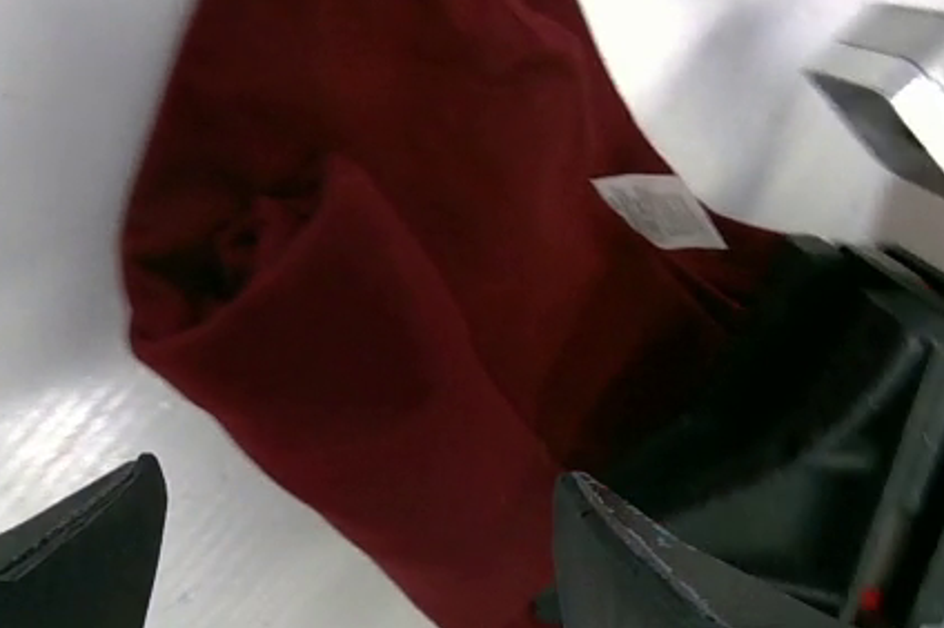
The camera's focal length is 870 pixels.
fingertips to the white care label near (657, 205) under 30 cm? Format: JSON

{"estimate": true}

